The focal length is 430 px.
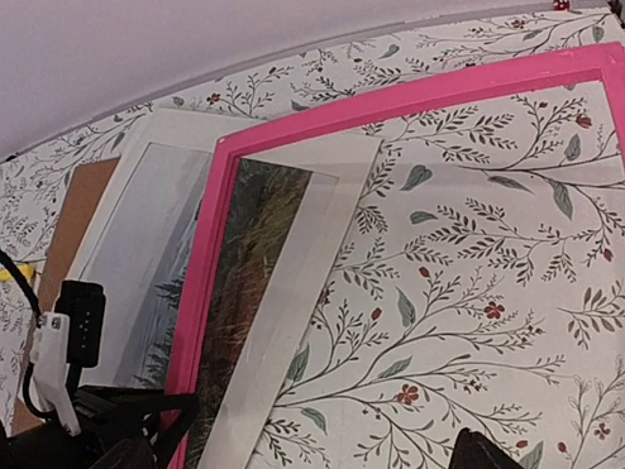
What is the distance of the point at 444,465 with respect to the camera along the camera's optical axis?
0.269 metres

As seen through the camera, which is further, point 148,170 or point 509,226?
point 148,170

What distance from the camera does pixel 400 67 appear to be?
0.428 m

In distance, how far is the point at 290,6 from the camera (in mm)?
451

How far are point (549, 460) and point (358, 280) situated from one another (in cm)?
20.8

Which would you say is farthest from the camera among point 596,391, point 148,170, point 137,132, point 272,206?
point 137,132

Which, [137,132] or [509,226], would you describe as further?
[137,132]

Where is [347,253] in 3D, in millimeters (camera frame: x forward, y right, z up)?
(362, 29, -16)

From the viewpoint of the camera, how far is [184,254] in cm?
41.0

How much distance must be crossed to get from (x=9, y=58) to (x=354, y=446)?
63.7 cm

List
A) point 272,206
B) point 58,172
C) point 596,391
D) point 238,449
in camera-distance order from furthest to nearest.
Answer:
point 58,172 > point 272,206 > point 238,449 > point 596,391

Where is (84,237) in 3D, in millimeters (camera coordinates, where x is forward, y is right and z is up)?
(474, -277, -2)

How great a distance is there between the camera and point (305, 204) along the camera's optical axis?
38.9 cm

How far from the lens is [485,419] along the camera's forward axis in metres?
0.274

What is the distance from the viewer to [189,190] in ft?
1.461

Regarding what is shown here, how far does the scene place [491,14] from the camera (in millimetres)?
423

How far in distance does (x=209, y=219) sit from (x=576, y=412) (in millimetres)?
325

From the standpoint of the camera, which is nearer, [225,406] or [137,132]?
[225,406]

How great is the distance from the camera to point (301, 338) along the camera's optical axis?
0.343 metres

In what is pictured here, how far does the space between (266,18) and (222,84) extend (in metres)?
0.099

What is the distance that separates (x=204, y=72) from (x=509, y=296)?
17.66 inches

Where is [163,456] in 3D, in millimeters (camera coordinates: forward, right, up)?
(261, -103, -155)

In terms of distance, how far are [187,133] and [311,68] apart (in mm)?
163
